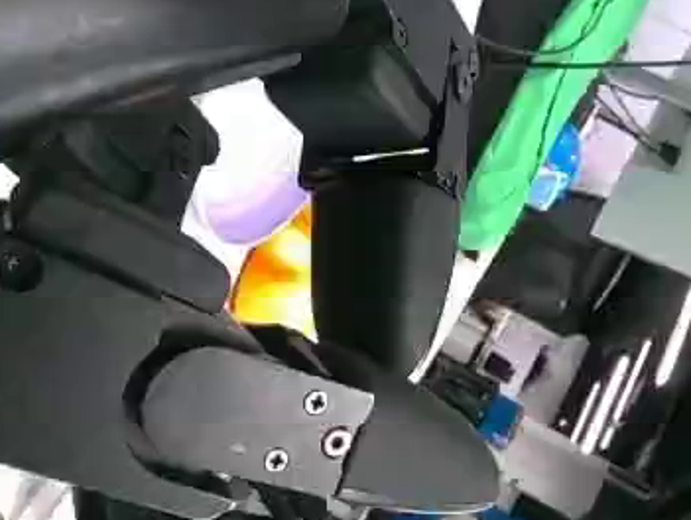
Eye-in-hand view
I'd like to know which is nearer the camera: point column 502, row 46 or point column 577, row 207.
Point column 502, row 46

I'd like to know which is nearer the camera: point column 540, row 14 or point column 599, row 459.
Point column 540, row 14

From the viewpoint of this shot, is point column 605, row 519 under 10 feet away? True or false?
False

